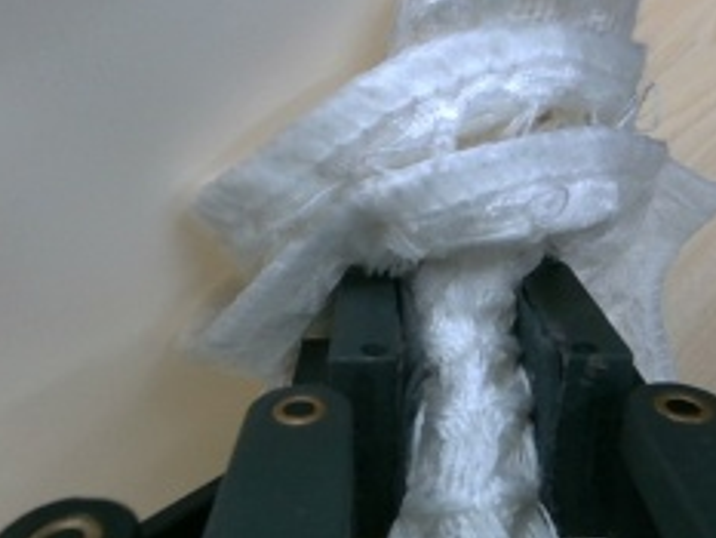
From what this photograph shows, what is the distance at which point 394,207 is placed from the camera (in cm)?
8.6

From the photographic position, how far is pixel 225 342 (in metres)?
0.106

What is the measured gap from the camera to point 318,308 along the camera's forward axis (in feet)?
0.332

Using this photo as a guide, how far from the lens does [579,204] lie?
0.090 m

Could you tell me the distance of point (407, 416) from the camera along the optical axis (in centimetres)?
8.4

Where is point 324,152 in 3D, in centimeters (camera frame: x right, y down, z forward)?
(-0.5, -1.6, 9.2)

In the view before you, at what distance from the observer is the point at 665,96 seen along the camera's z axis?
238mm

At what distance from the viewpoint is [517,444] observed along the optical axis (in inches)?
3.17

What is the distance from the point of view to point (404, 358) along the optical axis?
0.271 feet

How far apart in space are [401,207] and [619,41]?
46 millimetres

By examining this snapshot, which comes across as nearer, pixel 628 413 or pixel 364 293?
pixel 628 413

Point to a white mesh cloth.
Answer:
[483, 176]

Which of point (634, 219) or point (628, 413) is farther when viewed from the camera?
point (634, 219)

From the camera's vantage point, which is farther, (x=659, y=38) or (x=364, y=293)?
(x=659, y=38)

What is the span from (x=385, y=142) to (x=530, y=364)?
0.035m

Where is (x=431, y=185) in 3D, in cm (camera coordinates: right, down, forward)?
(1.0, -1.1, 8.5)

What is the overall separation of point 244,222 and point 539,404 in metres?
0.049

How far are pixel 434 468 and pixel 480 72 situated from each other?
53 mm
